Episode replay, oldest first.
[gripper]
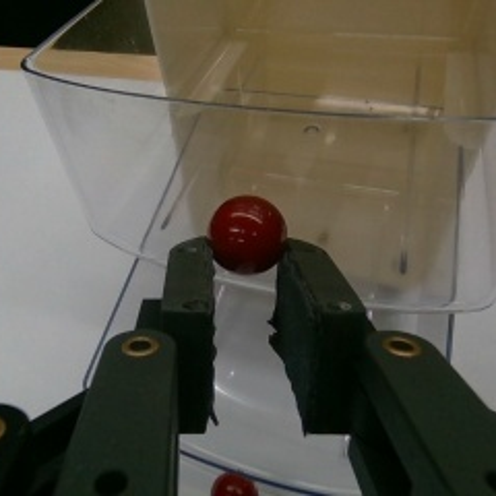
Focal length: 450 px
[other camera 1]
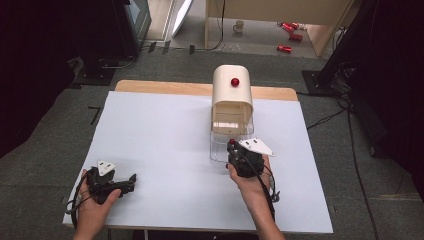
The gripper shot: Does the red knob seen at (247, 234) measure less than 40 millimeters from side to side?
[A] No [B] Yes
B

